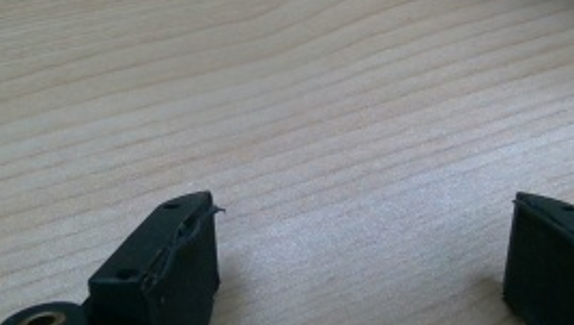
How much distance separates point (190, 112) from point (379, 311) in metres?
0.074

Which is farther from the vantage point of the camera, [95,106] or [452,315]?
[95,106]

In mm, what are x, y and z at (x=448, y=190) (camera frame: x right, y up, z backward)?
(41, -7, -115)

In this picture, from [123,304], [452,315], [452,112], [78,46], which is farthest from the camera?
[78,46]

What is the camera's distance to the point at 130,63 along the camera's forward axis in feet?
0.478

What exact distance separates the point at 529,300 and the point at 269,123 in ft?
0.256

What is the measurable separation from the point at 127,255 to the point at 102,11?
11.6 cm

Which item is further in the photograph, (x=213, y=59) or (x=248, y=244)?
(x=213, y=59)

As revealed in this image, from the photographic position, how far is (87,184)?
12.2 cm

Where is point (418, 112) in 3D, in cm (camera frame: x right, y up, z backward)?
(3.7, 1.4, -13.0)

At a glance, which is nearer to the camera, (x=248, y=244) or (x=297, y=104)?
(x=248, y=244)

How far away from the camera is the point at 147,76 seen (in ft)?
0.467

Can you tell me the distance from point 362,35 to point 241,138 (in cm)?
5.3

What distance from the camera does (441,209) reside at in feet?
0.369

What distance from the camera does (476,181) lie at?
0.381 ft

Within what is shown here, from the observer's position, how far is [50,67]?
5.76 inches

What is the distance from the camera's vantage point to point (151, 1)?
0.162 metres

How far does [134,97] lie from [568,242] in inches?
4.52

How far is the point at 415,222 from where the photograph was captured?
0.111m

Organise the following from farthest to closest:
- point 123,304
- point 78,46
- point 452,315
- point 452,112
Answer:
point 78,46 → point 452,112 → point 452,315 → point 123,304

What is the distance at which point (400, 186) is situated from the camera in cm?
11.7

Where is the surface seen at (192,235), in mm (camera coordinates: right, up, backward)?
(-16, -12, -78)
